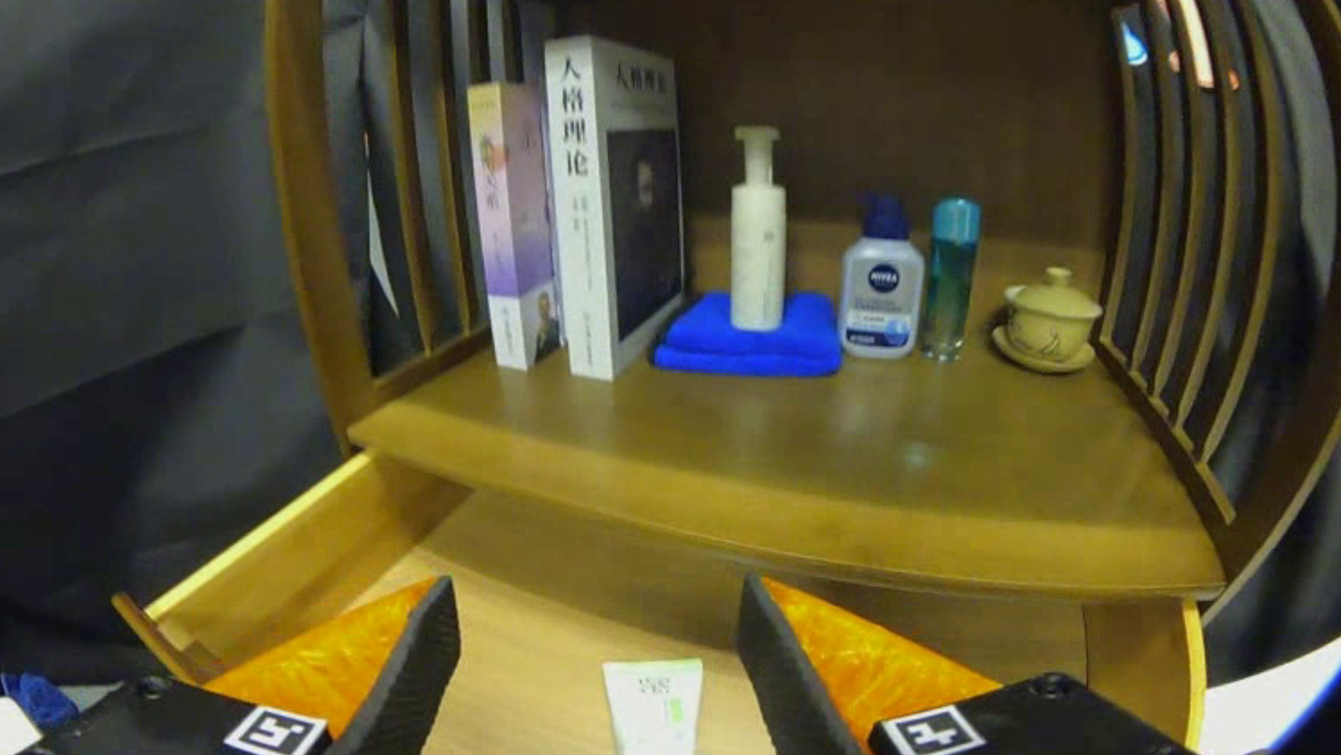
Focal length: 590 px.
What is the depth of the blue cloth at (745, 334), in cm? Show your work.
Physical size ≈ 12.5 cm
Opposite edges: (666, 334), (836, 334)
Size in pixels = 836 - 666 = 170 px
Depth = focal length * physical size / size in pixels = 590 * 12.5 / 170 = 43.4 cm
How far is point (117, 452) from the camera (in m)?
0.68
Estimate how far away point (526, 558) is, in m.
0.37
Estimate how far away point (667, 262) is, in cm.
48.1
